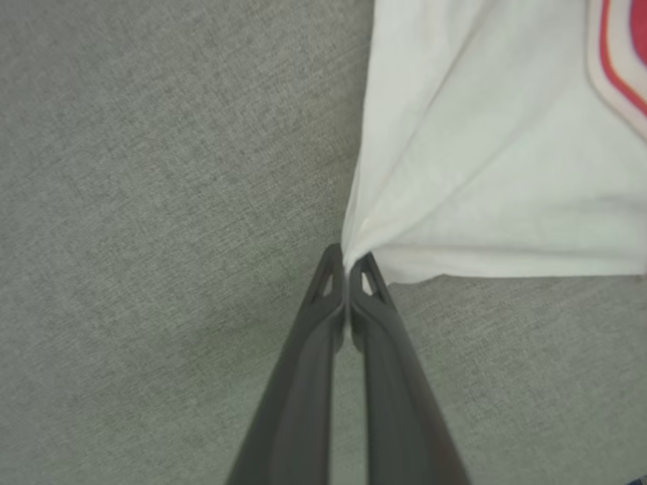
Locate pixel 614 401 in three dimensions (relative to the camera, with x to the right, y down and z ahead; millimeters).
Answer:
(115, 63, 123)

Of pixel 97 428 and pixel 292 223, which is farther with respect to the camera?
pixel 97 428

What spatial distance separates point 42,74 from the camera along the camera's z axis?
4.56 inches

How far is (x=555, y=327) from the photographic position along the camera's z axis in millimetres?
117

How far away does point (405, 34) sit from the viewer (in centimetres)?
10.1

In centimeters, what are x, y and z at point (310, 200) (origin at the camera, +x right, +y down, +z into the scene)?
(-0.4, -1.5, 11.3)

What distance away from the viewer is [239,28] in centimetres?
10.5

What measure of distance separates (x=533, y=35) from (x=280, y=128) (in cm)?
8.7

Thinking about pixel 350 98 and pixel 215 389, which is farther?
pixel 215 389

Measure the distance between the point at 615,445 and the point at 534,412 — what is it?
0.04 m

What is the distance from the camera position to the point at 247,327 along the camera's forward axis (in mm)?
125

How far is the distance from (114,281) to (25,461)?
10.9cm

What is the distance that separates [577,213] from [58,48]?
0.630 ft

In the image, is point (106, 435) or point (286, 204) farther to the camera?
point (106, 435)

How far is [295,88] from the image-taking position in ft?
0.35

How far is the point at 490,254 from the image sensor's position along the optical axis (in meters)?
0.12

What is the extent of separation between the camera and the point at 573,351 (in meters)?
0.12

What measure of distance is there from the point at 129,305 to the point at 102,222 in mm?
33

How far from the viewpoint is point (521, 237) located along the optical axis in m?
0.11

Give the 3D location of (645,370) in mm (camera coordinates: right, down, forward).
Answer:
(124, 50, 119)

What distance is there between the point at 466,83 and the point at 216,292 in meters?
0.11
